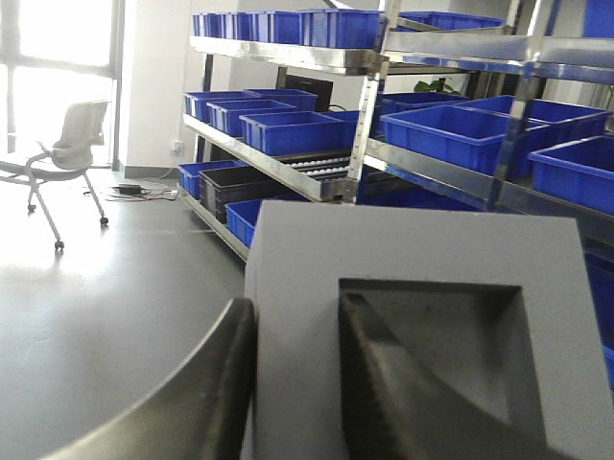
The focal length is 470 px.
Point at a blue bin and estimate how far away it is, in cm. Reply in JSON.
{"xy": [297, 131], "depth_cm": 239.4}
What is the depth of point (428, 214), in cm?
12.5
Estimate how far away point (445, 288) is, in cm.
12.5
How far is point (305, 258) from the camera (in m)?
0.113
